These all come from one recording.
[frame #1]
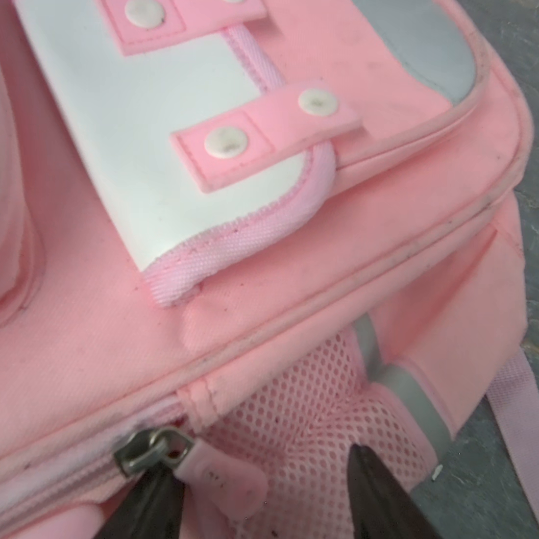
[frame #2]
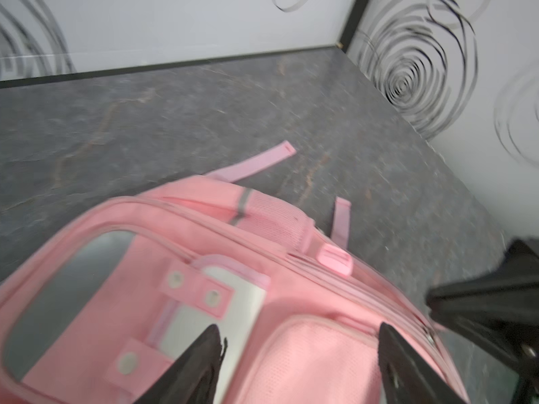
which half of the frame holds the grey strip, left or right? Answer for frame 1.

right

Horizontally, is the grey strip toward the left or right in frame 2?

left

